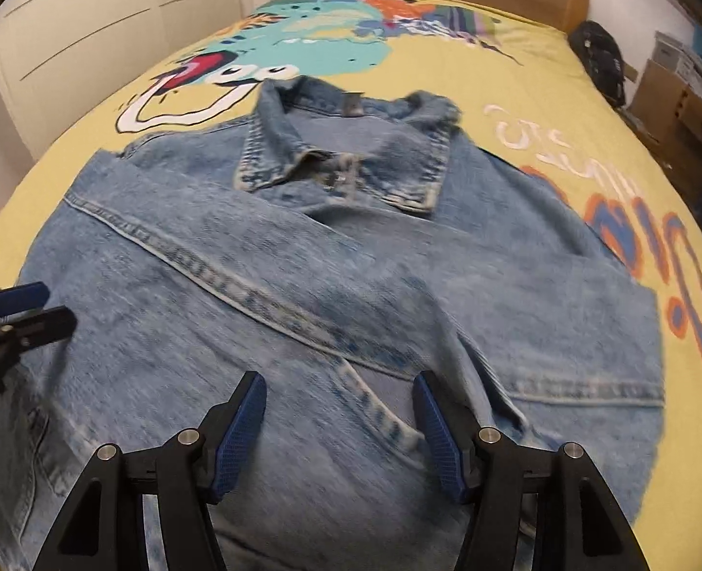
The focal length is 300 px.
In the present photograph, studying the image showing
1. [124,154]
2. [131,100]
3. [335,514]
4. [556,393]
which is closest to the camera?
[335,514]

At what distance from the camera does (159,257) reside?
0.14 meters

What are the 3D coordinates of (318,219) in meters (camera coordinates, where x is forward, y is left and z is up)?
(0.162, 0.018, 0.036)

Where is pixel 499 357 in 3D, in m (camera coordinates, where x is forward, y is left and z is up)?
(0.127, -0.071, -0.034)

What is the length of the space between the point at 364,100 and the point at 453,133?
0.324 feet

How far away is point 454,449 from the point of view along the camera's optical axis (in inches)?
2.78

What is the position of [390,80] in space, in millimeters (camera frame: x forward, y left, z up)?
(318, -53, 264)

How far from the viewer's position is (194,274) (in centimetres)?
13.9

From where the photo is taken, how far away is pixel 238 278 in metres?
0.14

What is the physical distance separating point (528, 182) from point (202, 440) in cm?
24.7

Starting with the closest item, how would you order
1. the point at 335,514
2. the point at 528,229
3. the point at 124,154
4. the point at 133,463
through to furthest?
the point at 133,463 < the point at 335,514 < the point at 528,229 < the point at 124,154

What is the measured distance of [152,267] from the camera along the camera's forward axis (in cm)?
14.2

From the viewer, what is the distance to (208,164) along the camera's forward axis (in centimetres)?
19.8

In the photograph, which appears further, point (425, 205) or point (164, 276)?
point (425, 205)

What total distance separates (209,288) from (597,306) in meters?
0.21

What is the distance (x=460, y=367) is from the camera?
0.11 meters

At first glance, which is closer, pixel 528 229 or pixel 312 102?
pixel 528 229

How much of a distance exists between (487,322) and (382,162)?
119mm

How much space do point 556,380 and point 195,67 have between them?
661 mm

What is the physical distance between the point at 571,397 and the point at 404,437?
0.09m

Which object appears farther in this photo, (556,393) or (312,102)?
(312,102)

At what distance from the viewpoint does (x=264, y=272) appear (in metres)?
0.14

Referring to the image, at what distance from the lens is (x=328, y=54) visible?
391 mm
